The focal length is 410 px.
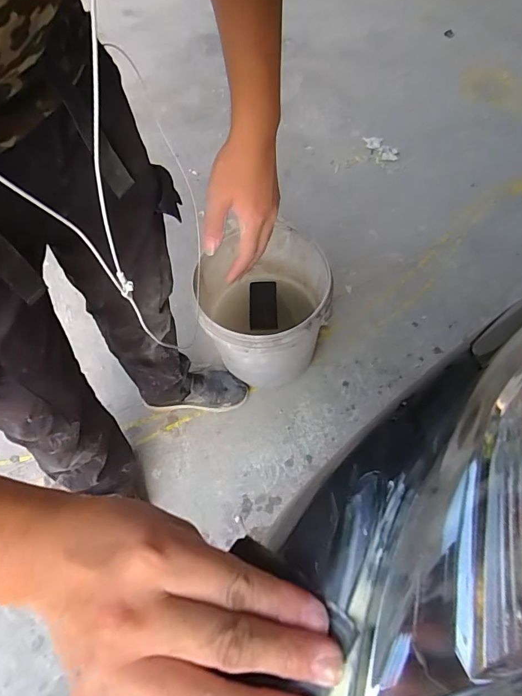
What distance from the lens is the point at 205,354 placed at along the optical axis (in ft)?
3.701

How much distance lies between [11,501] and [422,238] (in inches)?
50.51

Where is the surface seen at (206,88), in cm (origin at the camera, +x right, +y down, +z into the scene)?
(-21.9, -105.7, 157.9)

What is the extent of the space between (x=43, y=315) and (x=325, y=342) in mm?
762

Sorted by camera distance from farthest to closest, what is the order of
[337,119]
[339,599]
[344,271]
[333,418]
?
[337,119], [344,271], [333,418], [339,599]

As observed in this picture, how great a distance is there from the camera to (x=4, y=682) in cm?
86.7

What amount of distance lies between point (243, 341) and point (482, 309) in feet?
2.212

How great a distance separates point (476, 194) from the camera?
4.167ft

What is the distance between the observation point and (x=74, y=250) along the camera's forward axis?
58.3cm

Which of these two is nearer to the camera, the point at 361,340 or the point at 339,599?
the point at 339,599

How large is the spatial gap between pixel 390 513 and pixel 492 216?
4.737ft

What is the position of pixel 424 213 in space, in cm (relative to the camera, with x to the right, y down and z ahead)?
(52.7, -43.5, 129.0)

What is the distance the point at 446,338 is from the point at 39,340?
95.4cm

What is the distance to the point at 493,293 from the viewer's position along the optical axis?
111.4 cm

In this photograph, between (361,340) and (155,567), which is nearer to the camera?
(155,567)

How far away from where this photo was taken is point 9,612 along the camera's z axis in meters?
0.903

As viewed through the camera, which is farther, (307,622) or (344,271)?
(344,271)

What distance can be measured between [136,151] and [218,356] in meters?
0.650

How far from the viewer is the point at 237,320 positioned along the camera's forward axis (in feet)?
3.358

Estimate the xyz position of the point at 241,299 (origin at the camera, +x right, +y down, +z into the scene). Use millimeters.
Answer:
(-49, -128, 1042)

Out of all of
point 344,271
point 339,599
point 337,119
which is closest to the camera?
point 339,599

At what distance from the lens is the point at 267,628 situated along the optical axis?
20.0 centimetres

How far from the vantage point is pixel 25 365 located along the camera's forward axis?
0.535 metres
